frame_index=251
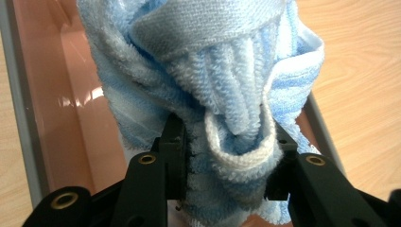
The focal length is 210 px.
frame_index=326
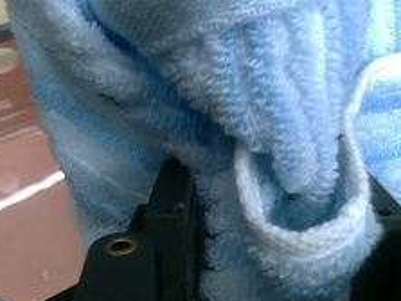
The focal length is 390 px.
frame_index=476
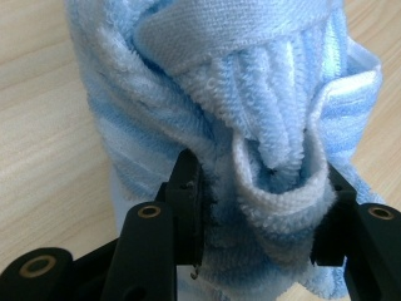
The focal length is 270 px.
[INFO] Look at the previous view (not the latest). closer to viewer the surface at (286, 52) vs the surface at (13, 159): The surface at (286, 52).
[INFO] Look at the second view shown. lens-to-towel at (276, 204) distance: 0.079 m.
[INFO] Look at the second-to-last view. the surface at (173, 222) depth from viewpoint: 0.075 m.
